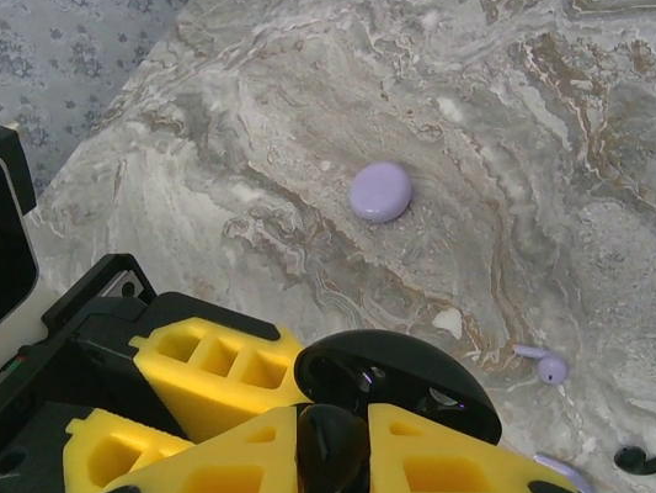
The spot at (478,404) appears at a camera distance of 10.0 centimeters.
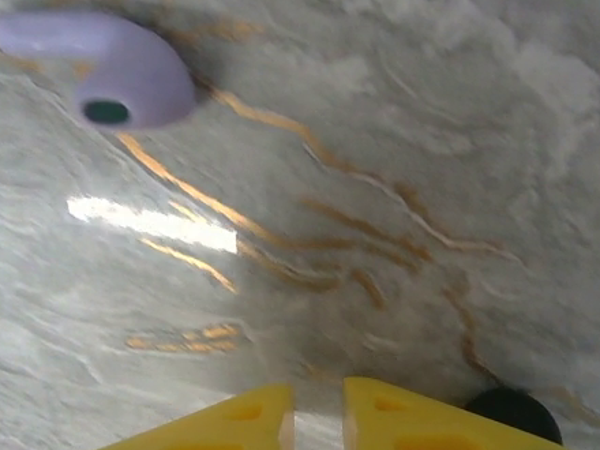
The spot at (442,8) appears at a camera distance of 6.8 centimeters.
